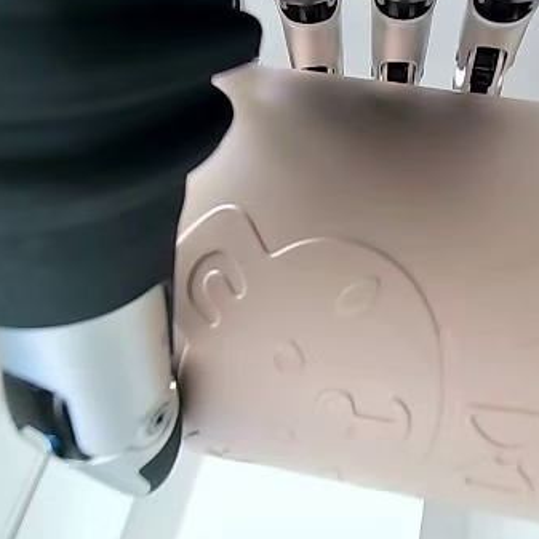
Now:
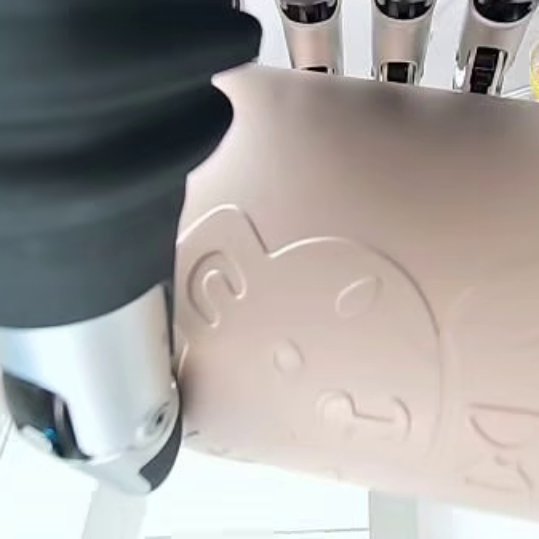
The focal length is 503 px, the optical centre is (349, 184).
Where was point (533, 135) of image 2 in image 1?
moved
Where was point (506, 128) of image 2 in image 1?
moved
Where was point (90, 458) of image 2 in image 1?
on the gripper
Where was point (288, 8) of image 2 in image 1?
on the gripper
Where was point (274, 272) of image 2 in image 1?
moved
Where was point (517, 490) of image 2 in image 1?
moved
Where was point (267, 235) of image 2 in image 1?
moved
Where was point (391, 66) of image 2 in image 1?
on the gripper
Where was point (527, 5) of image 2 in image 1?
on the gripper
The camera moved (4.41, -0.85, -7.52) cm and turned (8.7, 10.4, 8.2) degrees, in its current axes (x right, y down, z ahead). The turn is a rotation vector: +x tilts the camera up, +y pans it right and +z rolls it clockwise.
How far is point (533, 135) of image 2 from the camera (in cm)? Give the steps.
In image 1: it moved, so can't triangulate
Depth ≈ 11.2 cm
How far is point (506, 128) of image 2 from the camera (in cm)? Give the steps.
In image 1: it moved, so can't triangulate
Depth ≈ 11.3 cm
